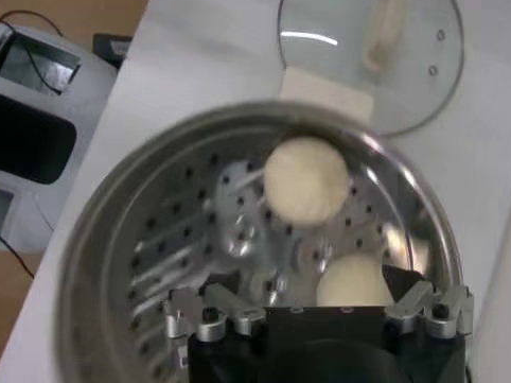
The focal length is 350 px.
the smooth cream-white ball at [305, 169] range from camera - 28.4 cm
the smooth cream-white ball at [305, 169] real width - 7.1 cm
